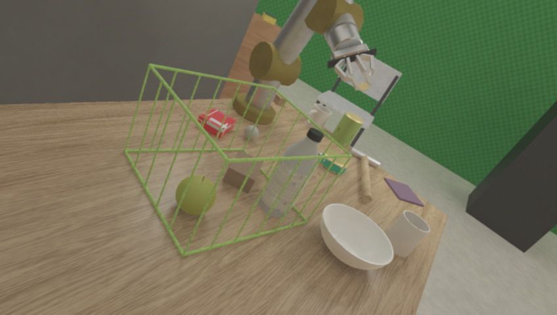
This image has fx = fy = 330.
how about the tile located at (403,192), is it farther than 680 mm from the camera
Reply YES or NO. YES
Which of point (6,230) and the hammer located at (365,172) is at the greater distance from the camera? hammer located at (365,172)
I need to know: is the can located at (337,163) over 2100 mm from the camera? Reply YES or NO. NO
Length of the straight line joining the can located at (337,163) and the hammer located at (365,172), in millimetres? 126
